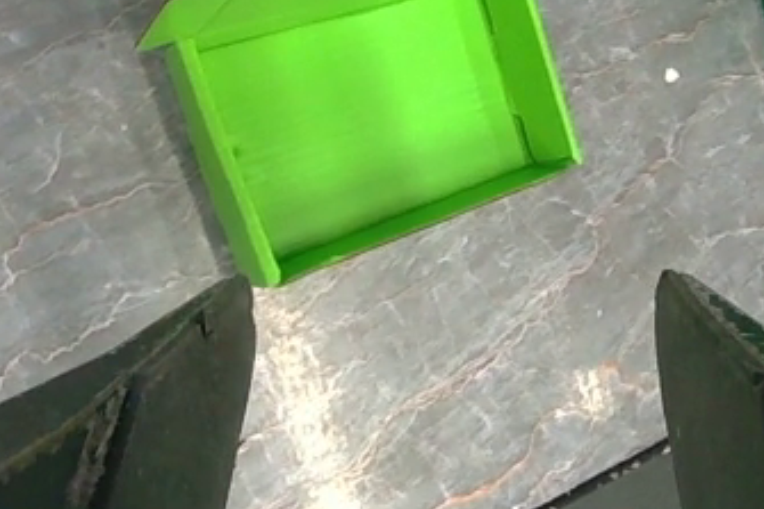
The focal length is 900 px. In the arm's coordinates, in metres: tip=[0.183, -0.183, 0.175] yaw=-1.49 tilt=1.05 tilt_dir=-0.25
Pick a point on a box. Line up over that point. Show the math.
Box: at (363, 65)
Spot straight below the gripper: (211, 282)
Error right in the image ≈ 0.051 m
Error up in the image ≈ 0.076 m
Image right, in the arm's axes = (cos(yaw), sin(yaw)) = (cos(-1.49), sin(-1.49)) = (0.081, -0.997)
Image up, in the arm's axes = (-sin(yaw), cos(yaw)) = (0.997, 0.081)
Move = error right × image right + error up × image up = 0.051 × (0.081, -0.997) + 0.076 × (0.997, 0.081) = (0.080, -0.045) m
New position = tip + move = (0.183, -0.183) + (0.080, -0.045) = (0.263, -0.228) m
Distance to move = √(0.080² + (-0.045)²) = 0.092 m
Lined up before the move (within 0.02 m)? 0.092 ≥ 0.02, so no
